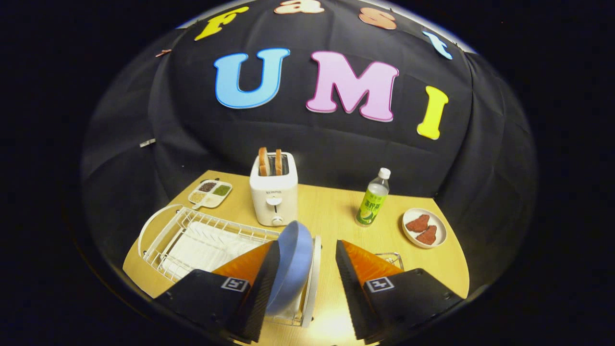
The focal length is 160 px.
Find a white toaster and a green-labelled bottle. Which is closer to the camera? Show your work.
White toaster: at (274, 192), depth ≈ 34.6 cm
Green-labelled bottle: at (373, 199), depth ≈ 38.7 cm
Compare the depths: 34.6 < 38.7
Answer: white toaster
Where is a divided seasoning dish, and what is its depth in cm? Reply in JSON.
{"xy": [210, 193], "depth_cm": 48.0}
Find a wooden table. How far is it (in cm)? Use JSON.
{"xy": [331, 206], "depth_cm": 52.5}
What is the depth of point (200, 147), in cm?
59.8
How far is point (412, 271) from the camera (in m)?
0.07
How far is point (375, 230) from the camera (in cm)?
43.6
